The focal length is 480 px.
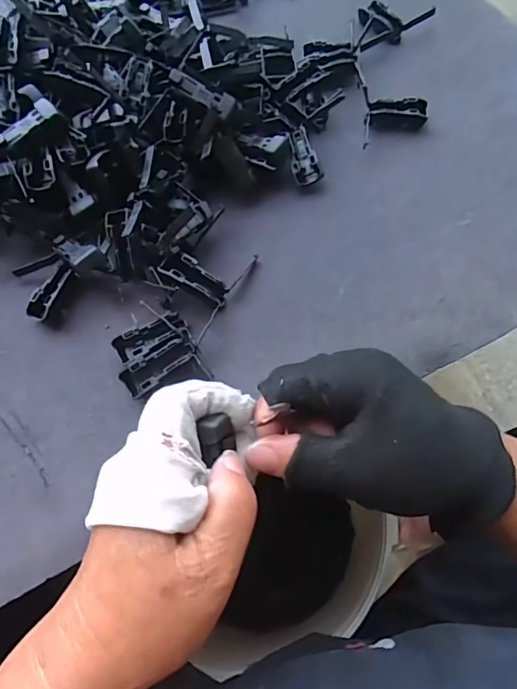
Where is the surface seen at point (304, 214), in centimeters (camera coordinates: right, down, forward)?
(3.5, -9.8, 36.1)

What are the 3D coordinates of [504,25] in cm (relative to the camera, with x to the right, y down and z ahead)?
(22.3, -28.9, 43.1)

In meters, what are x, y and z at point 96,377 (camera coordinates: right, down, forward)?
(-0.108, 0.022, 0.317)

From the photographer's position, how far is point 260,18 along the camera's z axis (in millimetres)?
453

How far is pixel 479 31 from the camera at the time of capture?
42.4 centimetres

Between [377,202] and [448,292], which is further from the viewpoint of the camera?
[377,202]

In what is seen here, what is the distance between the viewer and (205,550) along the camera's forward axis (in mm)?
183

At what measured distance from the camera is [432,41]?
0.426 metres

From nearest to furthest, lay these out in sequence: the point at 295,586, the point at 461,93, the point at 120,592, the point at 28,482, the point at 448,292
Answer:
the point at 120,592 → the point at 28,482 → the point at 448,292 → the point at 461,93 → the point at 295,586

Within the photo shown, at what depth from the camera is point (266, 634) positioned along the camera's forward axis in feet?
1.872

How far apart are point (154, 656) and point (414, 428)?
0.444 ft

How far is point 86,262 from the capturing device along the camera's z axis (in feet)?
1.011

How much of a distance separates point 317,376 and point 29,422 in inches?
7.75

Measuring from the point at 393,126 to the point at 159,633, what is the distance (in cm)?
39.0

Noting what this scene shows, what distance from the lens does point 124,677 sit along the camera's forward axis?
0.172 meters

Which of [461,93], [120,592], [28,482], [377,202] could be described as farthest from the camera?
[461,93]

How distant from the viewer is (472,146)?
1.243ft

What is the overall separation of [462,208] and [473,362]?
568 millimetres

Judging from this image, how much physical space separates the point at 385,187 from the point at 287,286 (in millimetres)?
117

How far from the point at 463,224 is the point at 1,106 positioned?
1.120ft

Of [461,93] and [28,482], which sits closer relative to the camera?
[28,482]

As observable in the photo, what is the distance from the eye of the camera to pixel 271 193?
1.213ft

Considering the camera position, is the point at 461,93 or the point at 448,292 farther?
the point at 461,93
